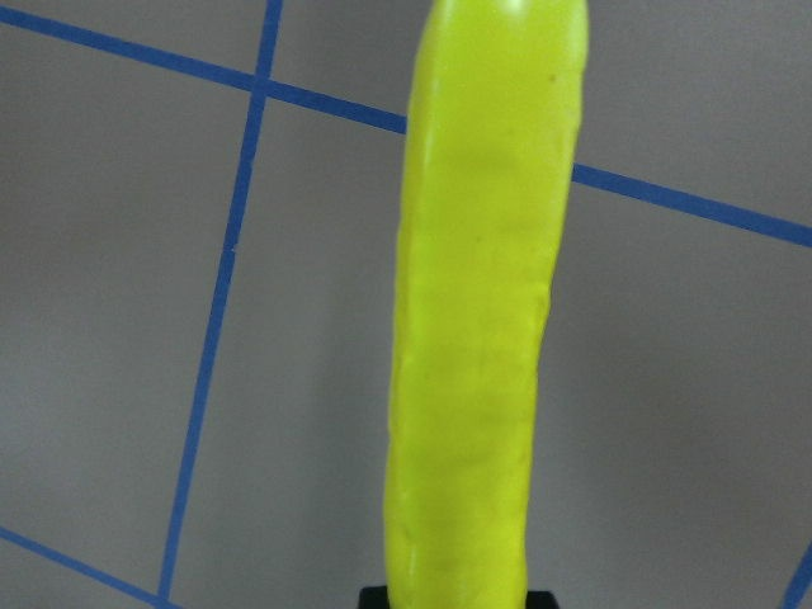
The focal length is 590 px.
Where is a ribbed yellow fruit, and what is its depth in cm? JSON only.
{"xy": [495, 108], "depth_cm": 11.2}
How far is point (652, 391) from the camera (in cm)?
34.2
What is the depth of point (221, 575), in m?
0.444
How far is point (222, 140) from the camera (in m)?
0.376
